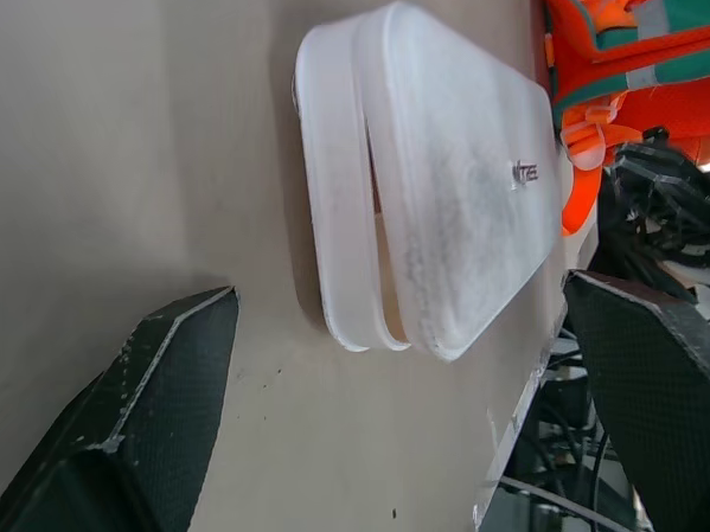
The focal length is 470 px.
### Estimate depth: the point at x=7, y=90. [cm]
6.8 cm

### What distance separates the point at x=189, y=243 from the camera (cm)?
9.5 cm

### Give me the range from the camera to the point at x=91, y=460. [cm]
5.5 cm

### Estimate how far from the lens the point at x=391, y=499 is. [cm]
15.3 cm

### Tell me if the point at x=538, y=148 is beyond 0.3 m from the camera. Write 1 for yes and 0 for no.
0

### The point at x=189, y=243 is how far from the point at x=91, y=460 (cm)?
4.8 cm

